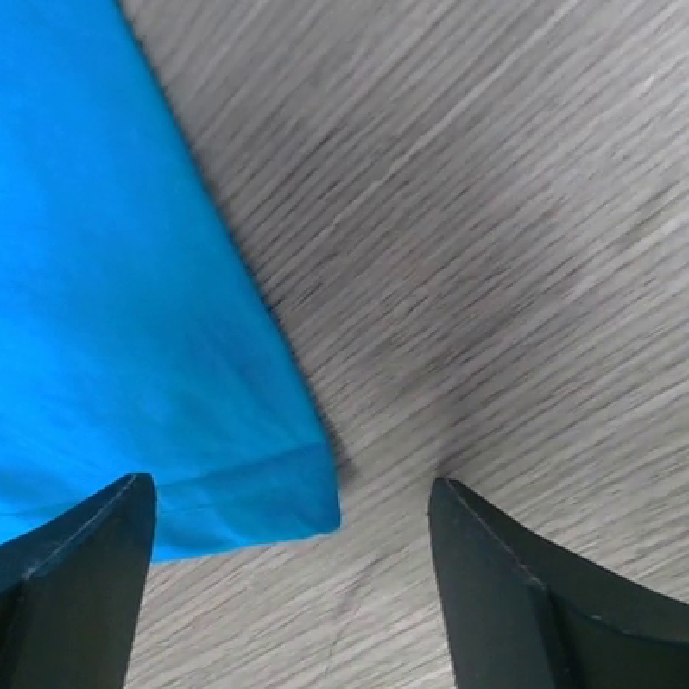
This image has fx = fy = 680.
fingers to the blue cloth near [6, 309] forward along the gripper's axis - 3.5 cm
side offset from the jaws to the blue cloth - Left: 6.5 cm
